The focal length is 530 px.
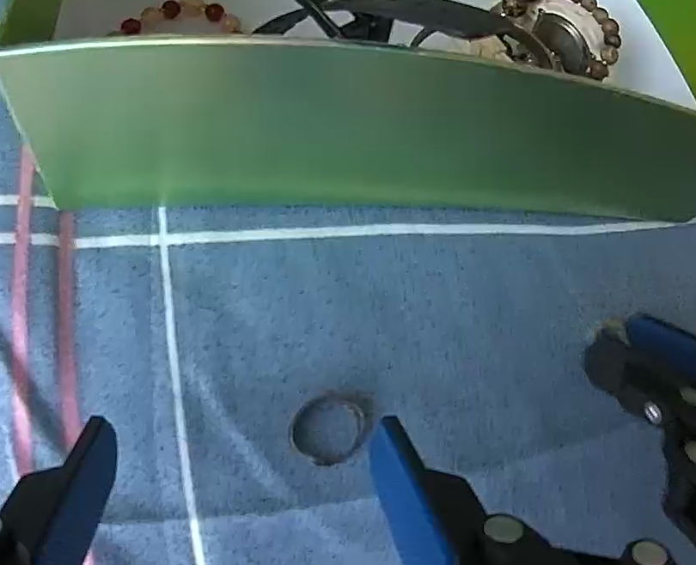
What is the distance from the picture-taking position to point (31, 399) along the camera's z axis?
0.124 meters

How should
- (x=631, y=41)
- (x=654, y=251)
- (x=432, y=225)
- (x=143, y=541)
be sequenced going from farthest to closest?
(x=631, y=41) > (x=654, y=251) > (x=432, y=225) > (x=143, y=541)

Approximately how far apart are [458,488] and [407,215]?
0.346ft

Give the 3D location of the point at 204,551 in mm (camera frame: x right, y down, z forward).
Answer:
(-35, 72, 124)

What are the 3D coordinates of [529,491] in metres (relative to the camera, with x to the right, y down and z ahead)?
(0.061, 0.066, 0.154)

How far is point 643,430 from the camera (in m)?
0.175

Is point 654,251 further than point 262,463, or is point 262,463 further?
point 654,251

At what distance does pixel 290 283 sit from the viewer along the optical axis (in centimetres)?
15.8

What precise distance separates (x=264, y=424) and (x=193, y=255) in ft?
0.179

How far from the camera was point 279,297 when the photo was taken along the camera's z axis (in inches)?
6.13

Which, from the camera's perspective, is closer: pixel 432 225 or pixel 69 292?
pixel 69 292

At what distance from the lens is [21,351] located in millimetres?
127

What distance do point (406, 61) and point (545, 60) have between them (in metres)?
0.113

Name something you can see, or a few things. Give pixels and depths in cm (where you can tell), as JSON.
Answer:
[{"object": "green box", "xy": [379, 132], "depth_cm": 13.4}, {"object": "plain ring", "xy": [332, 428]}]

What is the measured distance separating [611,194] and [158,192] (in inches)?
6.47

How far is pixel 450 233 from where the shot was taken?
0.180 metres

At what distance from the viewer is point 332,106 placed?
0.121 metres

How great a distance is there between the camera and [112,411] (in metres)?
0.131
